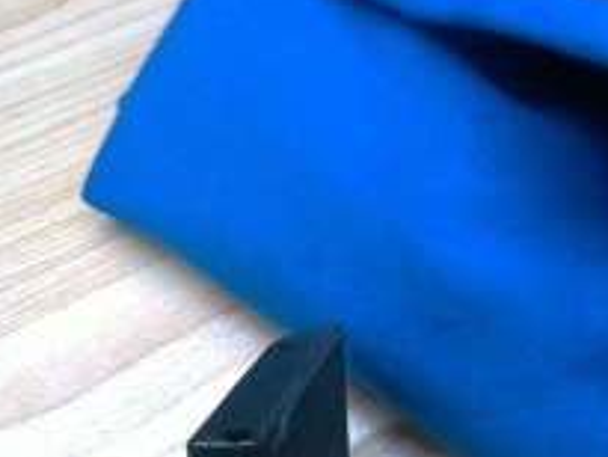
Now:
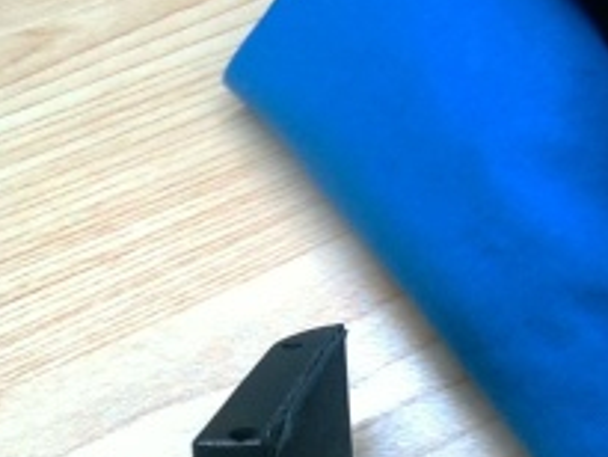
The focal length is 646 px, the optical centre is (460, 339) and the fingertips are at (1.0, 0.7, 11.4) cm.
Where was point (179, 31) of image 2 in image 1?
[11, 49]
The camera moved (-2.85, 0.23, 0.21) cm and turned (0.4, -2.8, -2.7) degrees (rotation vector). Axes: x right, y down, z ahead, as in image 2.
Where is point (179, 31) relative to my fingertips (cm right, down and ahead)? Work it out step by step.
Same point in image 1: (11, 49)
Lens distortion: small
With the camera's turn undone = (11, 49) rotated by (-0.4, 2.8, 2.7) degrees = (71, 44)
Parallax in x = 71 - 179 = -108 px
Pixels from centre = 71 - 460 = -389 px
Depth = (focal length · move right - pixels from centre · move ahead) / parallax = (646 · (-2.85) - (-389) · 0.21) / (-108) = (-1841.1 - (-81.69)) / (-108) = -1759.41 / (-108) = 16.3 cm
Right of the camera ≈ -7.2 cm
Down from the camera ≈ -7.9 cm
Offset = (right, down, depth) - fingertips = (-7.2, -7.9, 16.3) - (1.0, 0.7, 11.4) = (-8.2, -8.6, 4.9) cm
Between the fingers? no
